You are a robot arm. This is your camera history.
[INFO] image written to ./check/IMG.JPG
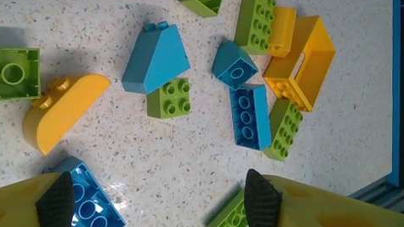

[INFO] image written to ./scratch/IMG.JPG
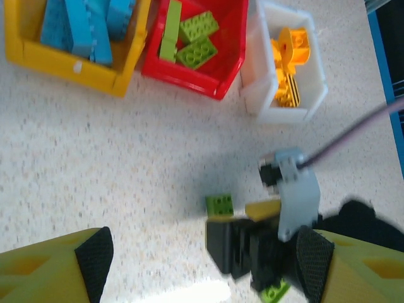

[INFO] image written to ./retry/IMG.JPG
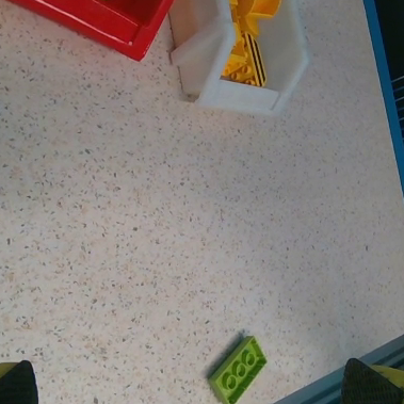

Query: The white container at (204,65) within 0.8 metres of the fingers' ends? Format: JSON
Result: {"estimate": true}
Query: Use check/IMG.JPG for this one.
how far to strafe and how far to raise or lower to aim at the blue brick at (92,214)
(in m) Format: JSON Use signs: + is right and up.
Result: {"right_m": -0.047, "up_m": -0.123}
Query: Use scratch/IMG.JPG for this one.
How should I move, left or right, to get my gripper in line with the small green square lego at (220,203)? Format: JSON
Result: {"estimate": "right"}
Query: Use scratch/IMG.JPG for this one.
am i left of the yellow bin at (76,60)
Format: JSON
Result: {"estimate": false}
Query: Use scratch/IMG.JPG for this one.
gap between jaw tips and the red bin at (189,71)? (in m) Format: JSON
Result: {"estimate_m": 0.268}
